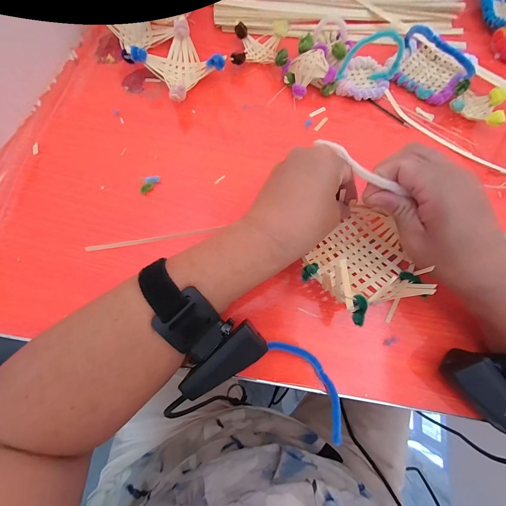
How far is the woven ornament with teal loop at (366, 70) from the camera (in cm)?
29.0
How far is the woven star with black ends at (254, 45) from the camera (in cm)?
31.4
